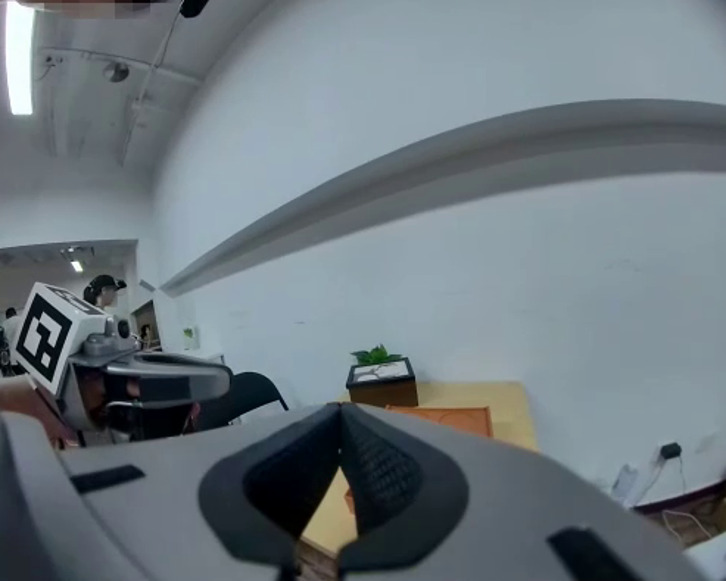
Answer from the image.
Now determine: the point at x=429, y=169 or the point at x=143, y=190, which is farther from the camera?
point at x=143, y=190
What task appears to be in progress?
Operating a gripper near a table
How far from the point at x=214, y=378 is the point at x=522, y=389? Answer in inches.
31.6
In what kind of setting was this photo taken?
An indoor room with white walls
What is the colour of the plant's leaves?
Green
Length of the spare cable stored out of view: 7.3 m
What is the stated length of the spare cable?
The spare cable is stated to be 7.3 m long.
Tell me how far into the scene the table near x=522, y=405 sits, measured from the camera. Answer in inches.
20.4
